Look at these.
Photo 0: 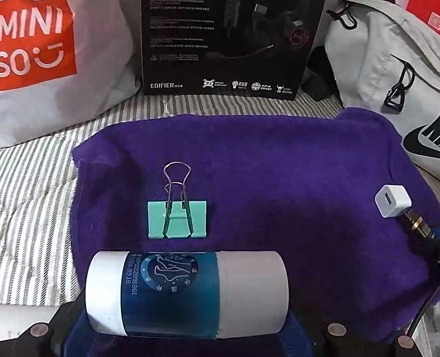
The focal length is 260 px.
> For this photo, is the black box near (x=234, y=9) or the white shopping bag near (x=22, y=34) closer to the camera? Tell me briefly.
The white shopping bag is nearer the lens.
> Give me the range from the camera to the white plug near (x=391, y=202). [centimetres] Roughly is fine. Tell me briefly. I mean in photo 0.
I'd estimate 22 centimeters.
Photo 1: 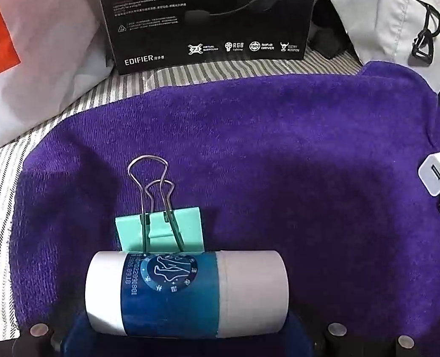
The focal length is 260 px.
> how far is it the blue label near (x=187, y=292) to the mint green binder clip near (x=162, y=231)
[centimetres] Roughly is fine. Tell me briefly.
Somewhere around 4 centimeters.
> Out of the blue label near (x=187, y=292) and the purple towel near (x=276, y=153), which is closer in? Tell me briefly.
It's the blue label.
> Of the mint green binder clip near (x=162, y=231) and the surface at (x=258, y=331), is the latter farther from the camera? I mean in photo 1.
no
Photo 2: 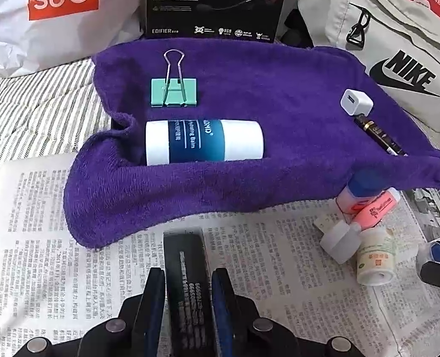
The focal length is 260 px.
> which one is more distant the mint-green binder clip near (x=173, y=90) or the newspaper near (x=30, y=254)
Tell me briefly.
The more distant is the mint-green binder clip.
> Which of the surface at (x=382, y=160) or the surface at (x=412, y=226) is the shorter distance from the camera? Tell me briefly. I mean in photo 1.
It looks like the surface at (x=412, y=226) is nearer.
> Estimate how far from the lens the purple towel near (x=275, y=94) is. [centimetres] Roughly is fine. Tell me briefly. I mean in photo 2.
28 centimeters, roughly.
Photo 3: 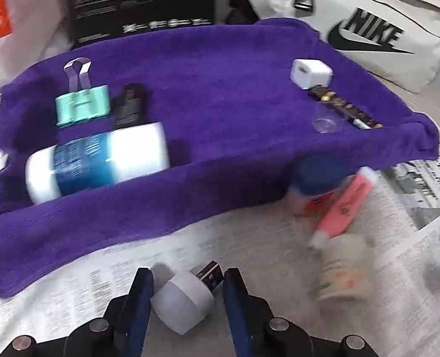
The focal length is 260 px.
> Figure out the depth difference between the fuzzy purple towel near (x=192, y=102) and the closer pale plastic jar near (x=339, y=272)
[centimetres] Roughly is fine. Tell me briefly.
I'd say 11 centimeters.
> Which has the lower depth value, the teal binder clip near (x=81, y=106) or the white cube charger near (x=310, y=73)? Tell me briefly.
I'd say the teal binder clip.
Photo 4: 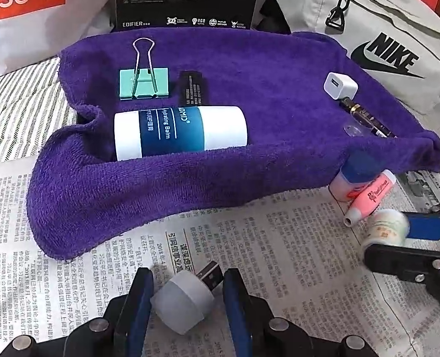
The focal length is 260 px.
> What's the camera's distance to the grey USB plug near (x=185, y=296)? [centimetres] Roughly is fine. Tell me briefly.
It's roughly 10 centimeters from the lens.
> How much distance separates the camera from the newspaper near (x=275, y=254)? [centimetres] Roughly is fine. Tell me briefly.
14 centimeters from the camera.
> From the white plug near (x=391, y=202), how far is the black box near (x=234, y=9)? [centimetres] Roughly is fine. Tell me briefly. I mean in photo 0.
I'd say 26 centimeters.
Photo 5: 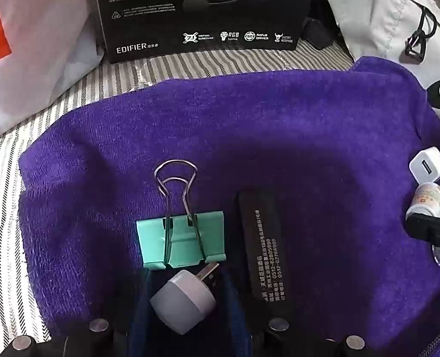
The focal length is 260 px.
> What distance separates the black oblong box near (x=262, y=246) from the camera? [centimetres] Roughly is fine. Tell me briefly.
12 centimeters, roughly.
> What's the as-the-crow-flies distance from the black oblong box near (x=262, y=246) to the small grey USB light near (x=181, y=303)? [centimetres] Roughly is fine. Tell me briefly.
~5 centimeters
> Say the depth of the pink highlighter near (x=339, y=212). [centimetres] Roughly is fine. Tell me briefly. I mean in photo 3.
Estimated at 14 centimeters.
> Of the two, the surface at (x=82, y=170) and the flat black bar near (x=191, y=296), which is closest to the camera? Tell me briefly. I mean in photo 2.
The flat black bar near (x=191, y=296), it seems.
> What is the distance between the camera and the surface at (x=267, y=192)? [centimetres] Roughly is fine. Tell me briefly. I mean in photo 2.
Around 17 centimeters.
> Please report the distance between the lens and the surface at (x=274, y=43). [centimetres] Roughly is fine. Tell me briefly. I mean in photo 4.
Roughly 30 centimeters from the viewpoint.
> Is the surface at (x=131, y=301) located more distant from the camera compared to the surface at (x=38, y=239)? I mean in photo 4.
no
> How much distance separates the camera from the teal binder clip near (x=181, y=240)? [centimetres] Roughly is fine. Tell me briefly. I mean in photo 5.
I'd estimate 12 centimeters.
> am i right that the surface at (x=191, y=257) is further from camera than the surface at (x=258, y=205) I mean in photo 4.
no
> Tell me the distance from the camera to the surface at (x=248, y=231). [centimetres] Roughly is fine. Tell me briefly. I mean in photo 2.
Depth: 17 centimeters.
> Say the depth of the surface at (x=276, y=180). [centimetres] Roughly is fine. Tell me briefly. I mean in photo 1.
16 centimeters, roughly.
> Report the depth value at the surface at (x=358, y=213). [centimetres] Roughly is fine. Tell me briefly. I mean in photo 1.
15 centimeters.
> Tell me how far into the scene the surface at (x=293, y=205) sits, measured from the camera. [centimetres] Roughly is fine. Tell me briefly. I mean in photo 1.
Roughly 15 centimeters.
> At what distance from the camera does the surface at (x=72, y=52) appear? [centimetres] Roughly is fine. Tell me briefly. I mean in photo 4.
The surface at (x=72, y=52) sits about 17 centimeters away.
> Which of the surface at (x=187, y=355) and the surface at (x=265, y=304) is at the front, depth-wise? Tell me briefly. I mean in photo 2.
The surface at (x=187, y=355) is closer to the camera.
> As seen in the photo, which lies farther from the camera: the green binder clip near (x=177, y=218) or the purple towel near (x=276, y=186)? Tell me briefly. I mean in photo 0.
The purple towel is further.
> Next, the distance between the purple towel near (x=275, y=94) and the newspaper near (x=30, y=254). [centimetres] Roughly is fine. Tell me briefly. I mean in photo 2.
27 centimeters
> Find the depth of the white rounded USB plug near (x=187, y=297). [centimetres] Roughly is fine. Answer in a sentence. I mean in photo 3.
The white rounded USB plug near (x=187, y=297) sits about 10 centimeters away.
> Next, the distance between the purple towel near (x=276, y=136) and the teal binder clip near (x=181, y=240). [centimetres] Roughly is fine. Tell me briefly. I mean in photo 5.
Straight line: 10 centimeters.
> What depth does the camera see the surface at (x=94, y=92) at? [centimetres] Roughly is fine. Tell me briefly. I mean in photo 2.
It's about 25 centimeters away.
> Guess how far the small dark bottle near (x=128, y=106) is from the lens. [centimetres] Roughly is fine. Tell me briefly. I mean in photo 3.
Roughly 18 centimeters from the viewpoint.
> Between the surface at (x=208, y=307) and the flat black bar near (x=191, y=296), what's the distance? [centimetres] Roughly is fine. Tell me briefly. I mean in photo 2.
They're about 1 centimeter apart.
